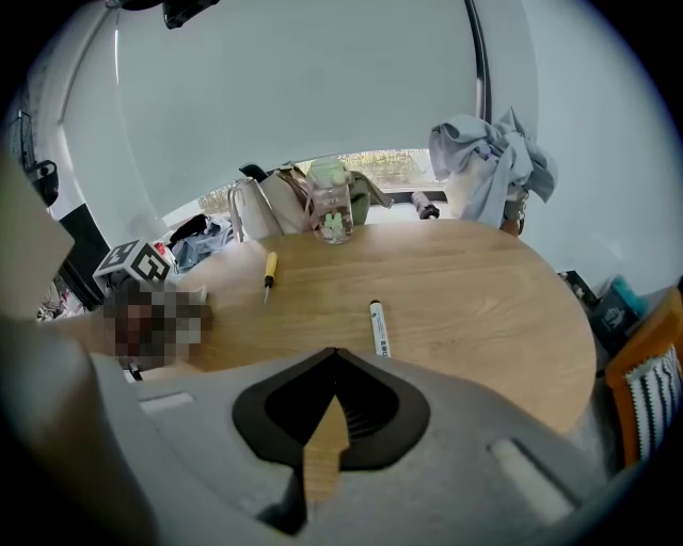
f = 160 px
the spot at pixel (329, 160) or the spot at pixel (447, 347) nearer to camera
spot at pixel (447, 347)
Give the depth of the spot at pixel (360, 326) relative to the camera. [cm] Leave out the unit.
20.9
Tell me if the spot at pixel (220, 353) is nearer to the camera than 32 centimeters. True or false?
true
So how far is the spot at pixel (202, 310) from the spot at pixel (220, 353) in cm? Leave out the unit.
10.6
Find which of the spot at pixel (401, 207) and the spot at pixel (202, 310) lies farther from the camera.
spot at pixel (401, 207)
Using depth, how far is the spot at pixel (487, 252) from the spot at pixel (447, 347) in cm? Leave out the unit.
24.9
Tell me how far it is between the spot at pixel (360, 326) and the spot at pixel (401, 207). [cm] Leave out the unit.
59.6
